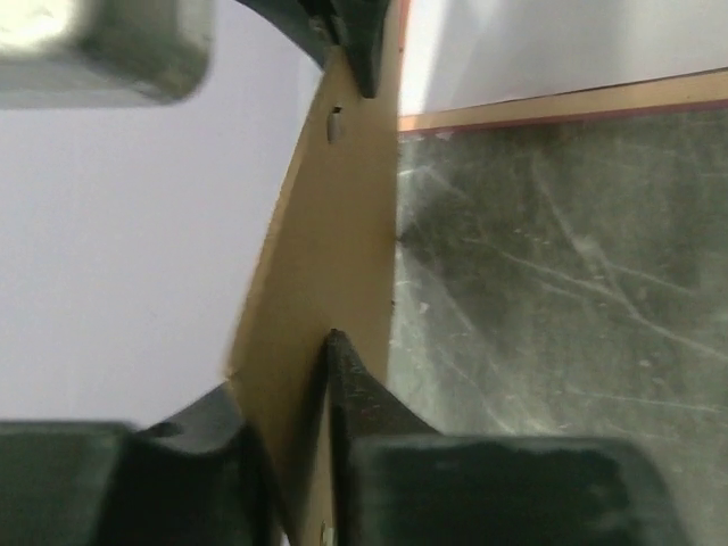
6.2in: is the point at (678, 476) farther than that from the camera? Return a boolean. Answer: True
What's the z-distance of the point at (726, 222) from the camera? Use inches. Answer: I'd estimate 12.2in.
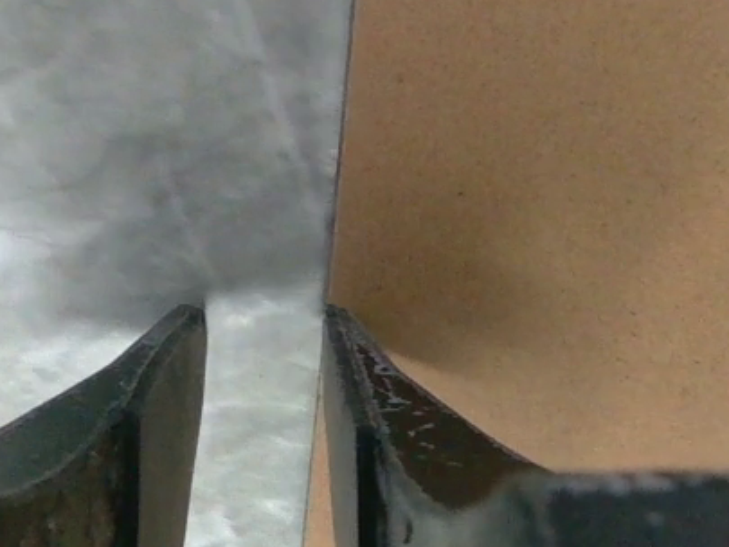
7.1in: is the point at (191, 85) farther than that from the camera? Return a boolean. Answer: False
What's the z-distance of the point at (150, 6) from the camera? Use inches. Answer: I'd estimate 4.7in.
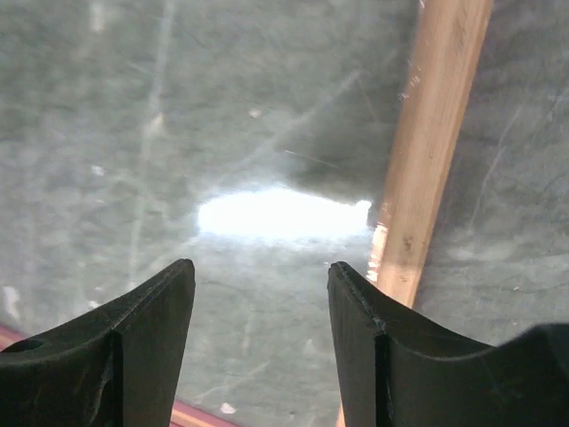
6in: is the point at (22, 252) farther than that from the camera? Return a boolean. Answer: True
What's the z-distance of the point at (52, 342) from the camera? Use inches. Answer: I'd estimate 2.9in.
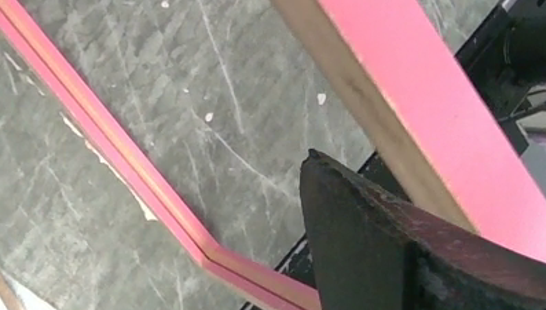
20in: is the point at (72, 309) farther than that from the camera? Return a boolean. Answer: False
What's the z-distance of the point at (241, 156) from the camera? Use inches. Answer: I'd estimate 19.2in.
